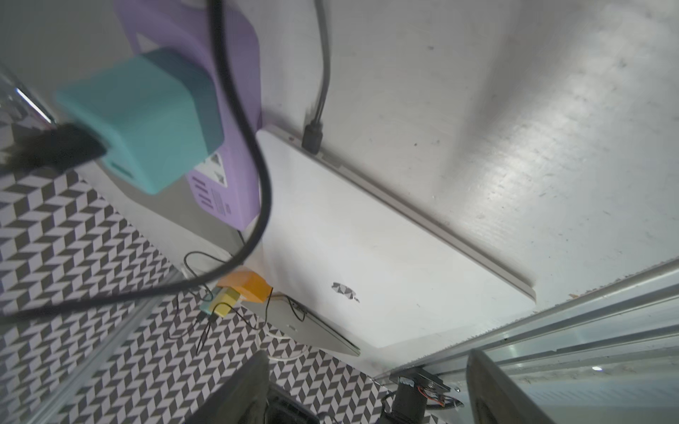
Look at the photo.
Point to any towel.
I can't tell, because I don't see any towel.

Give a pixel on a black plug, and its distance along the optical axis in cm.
x=313, y=138, 14 cm

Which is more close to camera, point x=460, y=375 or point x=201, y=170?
point x=201, y=170

